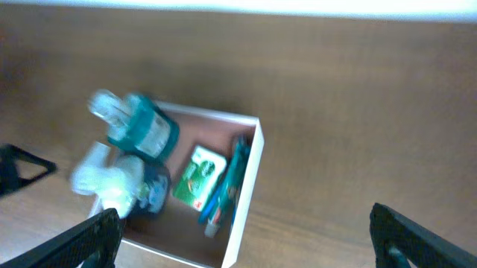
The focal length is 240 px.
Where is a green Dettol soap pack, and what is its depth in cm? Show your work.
Position in the image: (194, 188)
Opposite edges: (187, 203), (213, 152)
Size in the image = sqrt((213 - 187)^2 + (203 - 152)^2) = 57 px
Actual size ≈ 8.7 cm
Distance = focal length * actual size / size in the image = 240 * 8.7 / 57 = 36.6 cm
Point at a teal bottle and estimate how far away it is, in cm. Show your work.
Position in the image: (143, 130)
Opposite edges: (119, 148), (145, 97)
Size in the image = sqrt((145 - 119)^2 + (148 - 97)^2) = 57 px
Actual size ≈ 7.6 cm
Distance = focal length * actual size / size in the image = 240 * 7.6 / 57 = 32.0 cm
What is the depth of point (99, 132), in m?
0.475
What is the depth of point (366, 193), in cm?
35.2
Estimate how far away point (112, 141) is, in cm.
31.0
